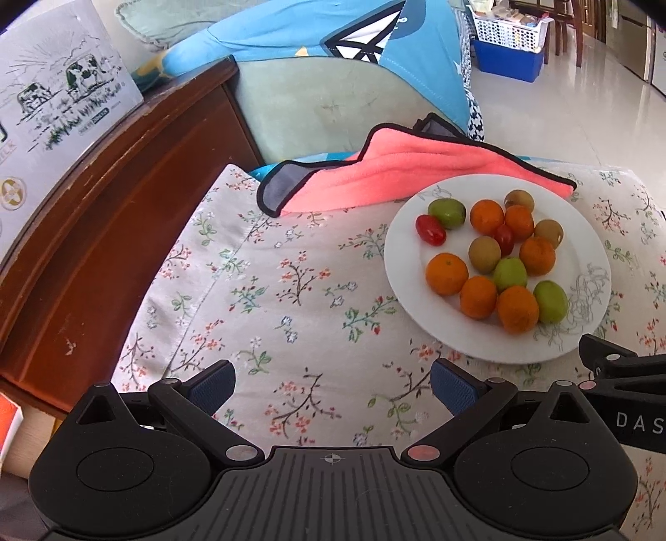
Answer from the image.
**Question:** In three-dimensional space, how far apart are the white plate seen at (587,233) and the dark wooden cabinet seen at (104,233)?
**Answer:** That's roughly 45.3 centimetres.

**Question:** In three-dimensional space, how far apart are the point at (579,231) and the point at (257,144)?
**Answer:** That's roughly 45.6 centimetres.

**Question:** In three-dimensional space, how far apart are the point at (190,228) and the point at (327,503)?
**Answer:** That's roughly 33.6 centimetres.

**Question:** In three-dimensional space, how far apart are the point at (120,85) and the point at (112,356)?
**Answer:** That's roughly 32.3 centimetres.

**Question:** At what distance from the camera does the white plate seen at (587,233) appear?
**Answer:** Approximately 21.2 centimetres.

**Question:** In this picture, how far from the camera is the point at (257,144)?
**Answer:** Depth: 45.0 centimetres.

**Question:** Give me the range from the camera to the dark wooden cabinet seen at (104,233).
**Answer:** Its depth is about 23.6 centimetres.

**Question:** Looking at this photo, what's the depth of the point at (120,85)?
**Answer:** Depth: 25.5 centimetres.

